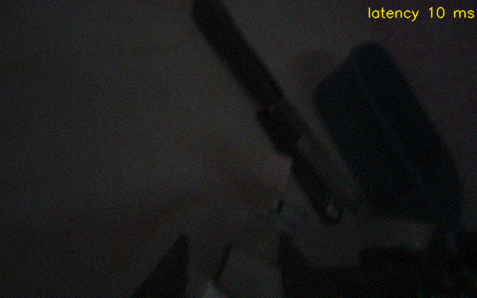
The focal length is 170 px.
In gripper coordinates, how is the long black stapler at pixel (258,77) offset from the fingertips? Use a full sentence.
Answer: The fingertips will meet the long black stapler at pixel (258,77) after a gripper-frame move of 2.9 centimetres to the right, 7.2 centimetres up and 12.7 centimetres forward.
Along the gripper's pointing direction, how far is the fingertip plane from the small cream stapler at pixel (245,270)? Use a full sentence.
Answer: The axial distance from the jaws to the small cream stapler at pixel (245,270) is 0.5 centimetres.
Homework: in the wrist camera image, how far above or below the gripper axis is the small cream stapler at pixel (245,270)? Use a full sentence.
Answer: The gripper's vertical error to the small cream stapler at pixel (245,270), expressed in its own frame, is 3.3 centimetres down.
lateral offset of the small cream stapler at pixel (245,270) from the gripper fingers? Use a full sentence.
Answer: To line the gripper up with the small cream stapler at pixel (245,270), it needs to move 1.0 centimetres to the right.
